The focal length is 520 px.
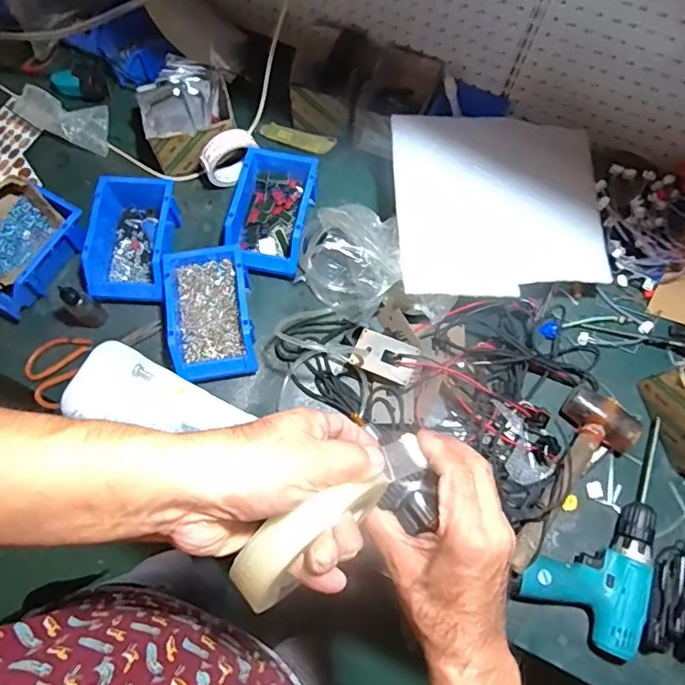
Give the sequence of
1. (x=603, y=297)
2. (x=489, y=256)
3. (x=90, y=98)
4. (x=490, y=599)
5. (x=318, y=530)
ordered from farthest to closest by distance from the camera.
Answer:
1. (x=90, y=98)
2. (x=603, y=297)
3. (x=489, y=256)
4. (x=490, y=599)
5. (x=318, y=530)

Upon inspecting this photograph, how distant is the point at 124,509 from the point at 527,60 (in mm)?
826

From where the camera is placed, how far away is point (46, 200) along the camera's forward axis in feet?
2.588

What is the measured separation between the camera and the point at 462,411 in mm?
763

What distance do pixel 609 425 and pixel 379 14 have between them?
707mm

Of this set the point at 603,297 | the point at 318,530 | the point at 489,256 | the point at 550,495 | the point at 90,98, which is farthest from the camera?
the point at 90,98

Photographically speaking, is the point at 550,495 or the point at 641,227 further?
the point at 641,227

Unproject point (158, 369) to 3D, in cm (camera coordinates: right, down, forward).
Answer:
(-23.9, 3.4, 67.7)

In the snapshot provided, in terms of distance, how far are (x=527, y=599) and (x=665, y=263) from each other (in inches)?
20.40

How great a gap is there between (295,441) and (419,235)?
0.513m

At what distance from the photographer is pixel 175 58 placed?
0.812 meters

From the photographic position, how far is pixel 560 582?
66.6cm

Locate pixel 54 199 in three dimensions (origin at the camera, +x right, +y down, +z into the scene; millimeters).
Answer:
(-446, -221, 797)

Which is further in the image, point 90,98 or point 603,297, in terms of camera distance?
point 90,98

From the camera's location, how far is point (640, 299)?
0.836 metres

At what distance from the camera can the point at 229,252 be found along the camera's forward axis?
0.772 m

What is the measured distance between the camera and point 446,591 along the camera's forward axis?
1.128 feet

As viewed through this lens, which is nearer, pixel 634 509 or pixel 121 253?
pixel 634 509

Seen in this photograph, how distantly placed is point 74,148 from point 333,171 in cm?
45.9

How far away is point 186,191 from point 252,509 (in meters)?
0.731

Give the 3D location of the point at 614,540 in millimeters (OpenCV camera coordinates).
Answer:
(359, 260, 706)

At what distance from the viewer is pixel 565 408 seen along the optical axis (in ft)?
2.468

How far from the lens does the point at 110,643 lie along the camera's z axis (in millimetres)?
333
